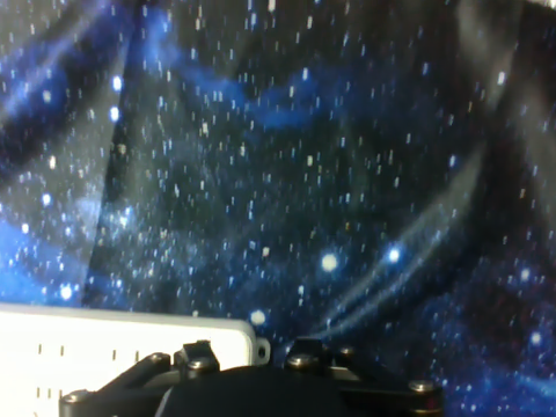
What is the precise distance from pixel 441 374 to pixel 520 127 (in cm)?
14.9

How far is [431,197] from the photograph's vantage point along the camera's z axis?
0.30 m

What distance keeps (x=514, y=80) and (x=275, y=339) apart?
0.663 feet

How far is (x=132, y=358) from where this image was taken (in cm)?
28.5

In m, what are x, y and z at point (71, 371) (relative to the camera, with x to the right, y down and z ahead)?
(-0.114, 0.089, 0.286)

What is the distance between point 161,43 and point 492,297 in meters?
0.24

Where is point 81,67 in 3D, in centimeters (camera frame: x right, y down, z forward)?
(-11.5, -8.3, 30.4)

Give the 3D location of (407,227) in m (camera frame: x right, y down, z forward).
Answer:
(0.075, 0.011, 0.306)

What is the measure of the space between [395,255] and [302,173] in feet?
0.24

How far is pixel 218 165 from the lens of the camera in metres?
0.31

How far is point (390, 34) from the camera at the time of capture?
300 millimetres

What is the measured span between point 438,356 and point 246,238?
0.13m

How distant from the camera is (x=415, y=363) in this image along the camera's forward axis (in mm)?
311

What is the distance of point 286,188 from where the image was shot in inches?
12.11

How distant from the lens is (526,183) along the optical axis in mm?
302

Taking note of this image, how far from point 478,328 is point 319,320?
0.302ft

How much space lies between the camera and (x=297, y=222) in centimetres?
30.9

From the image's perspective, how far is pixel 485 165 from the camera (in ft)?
0.99
